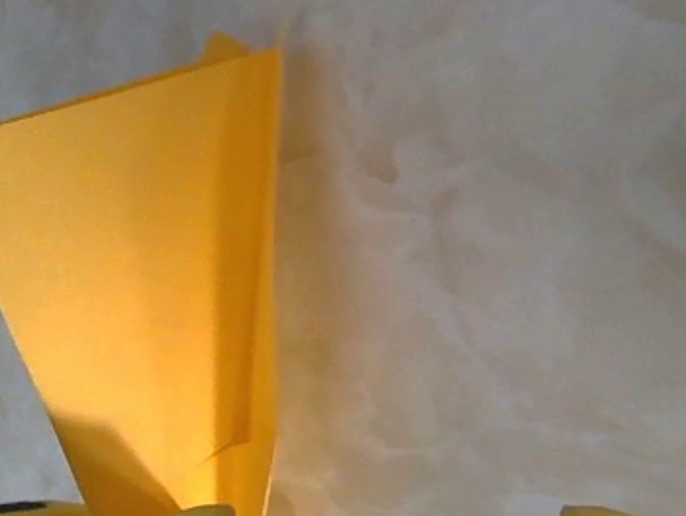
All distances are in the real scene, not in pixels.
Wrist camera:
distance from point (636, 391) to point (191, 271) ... 0.100 m
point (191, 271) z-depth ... 0.179 m
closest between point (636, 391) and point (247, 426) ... point (636, 391)
